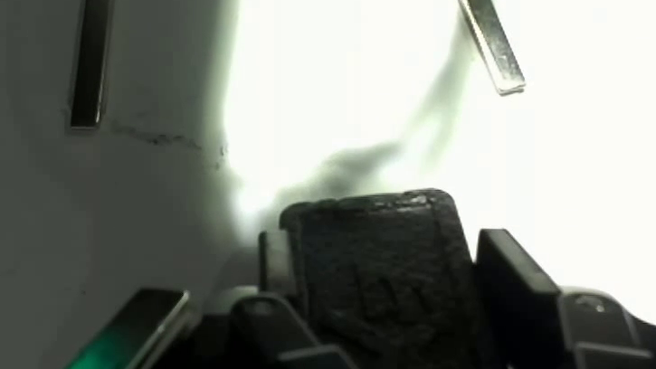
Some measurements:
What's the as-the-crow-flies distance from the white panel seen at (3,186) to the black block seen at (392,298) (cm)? 14.2 cm
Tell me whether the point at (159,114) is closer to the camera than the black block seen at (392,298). nope
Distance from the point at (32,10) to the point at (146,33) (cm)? 4.5 cm
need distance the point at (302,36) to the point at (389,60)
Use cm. 3.2 cm
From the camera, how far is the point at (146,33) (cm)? 23.7 cm
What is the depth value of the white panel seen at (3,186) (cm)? 21.7 cm
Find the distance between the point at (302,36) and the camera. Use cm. 23.8 cm
